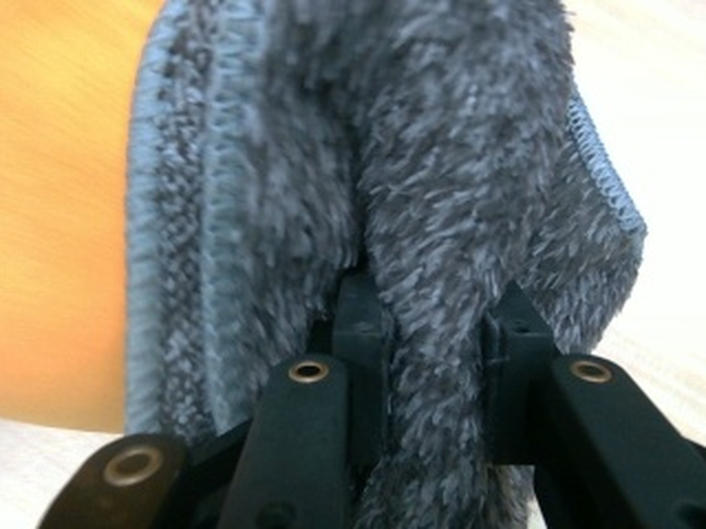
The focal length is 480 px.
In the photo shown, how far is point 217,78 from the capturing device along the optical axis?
74mm

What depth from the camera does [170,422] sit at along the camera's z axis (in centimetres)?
8.2

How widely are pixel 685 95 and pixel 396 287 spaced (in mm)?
206

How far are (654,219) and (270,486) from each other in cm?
19.3

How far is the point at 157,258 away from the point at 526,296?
62mm

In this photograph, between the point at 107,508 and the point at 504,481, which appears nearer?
the point at 107,508

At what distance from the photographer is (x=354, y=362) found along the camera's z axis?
71 millimetres

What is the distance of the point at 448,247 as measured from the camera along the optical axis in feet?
0.250

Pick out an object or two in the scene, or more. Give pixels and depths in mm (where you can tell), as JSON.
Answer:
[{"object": "orange plush", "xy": [12, 208]}, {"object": "grey cloth", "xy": [398, 221], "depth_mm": 78}]

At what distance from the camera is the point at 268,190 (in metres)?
0.077

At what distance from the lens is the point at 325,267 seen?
8.6 centimetres

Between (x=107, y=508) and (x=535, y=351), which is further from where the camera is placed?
(x=535, y=351)

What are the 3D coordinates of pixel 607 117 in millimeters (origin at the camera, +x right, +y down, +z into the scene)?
(109, -63, 198)

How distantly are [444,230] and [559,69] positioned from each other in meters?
0.035

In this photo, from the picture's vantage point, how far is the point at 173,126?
76 mm

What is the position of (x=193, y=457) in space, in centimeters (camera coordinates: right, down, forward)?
(-2.0, 2.5, 6.2)

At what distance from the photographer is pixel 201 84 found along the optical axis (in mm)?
75

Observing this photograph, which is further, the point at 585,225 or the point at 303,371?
the point at 585,225
